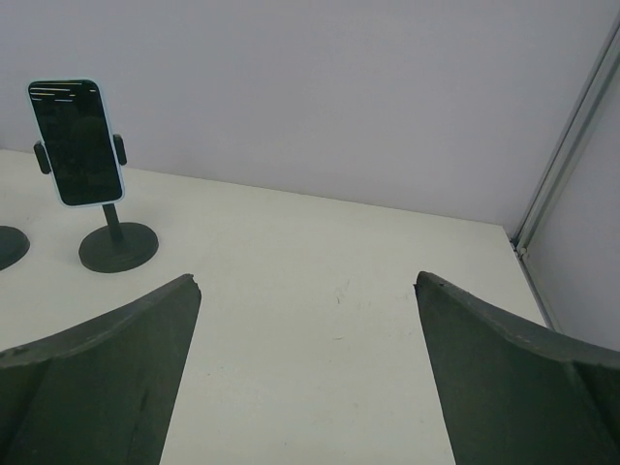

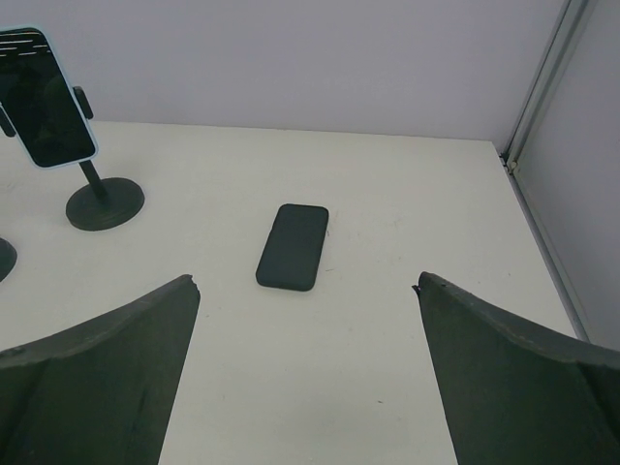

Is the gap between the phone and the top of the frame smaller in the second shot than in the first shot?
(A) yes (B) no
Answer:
(B)
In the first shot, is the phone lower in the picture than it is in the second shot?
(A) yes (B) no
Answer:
(B)
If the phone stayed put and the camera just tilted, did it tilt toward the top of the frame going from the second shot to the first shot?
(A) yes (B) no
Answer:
(B)
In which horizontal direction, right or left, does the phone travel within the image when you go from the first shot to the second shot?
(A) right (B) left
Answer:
(A)
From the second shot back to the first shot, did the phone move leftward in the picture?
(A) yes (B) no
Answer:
(A)
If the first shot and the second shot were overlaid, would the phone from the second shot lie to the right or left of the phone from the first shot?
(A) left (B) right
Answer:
(B)
